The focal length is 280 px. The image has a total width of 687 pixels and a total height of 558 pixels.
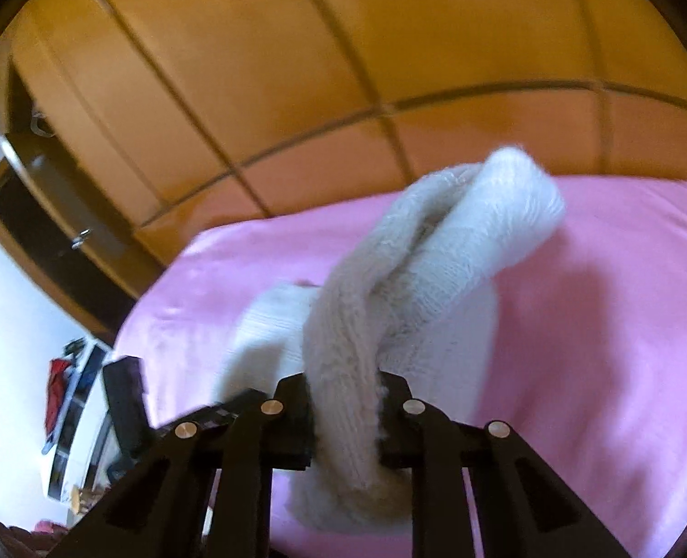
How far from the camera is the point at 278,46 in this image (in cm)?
30.7

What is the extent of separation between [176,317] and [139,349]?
0.17 meters

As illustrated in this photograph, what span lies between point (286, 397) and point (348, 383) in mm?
22

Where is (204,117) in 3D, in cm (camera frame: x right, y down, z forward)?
(-28.2, -33.3, 45.9)

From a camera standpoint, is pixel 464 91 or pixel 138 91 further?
pixel 138 91

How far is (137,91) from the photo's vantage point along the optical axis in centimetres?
41.2

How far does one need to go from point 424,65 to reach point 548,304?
1.093 feet

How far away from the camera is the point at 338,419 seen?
7.7cm

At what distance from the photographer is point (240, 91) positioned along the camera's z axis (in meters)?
0.39

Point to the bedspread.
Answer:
(589, 344)

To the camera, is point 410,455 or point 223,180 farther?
point 223,180

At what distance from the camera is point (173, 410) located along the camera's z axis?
0.42m

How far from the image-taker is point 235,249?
0.65 metres

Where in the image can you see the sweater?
(430,272)

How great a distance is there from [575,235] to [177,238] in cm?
111.2

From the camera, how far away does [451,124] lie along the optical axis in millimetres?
347

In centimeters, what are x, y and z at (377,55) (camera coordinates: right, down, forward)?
(4.8, -30.2, 29.1)

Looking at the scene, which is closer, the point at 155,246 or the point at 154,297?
the point at 154,297

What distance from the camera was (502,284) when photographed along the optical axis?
29.3 cm
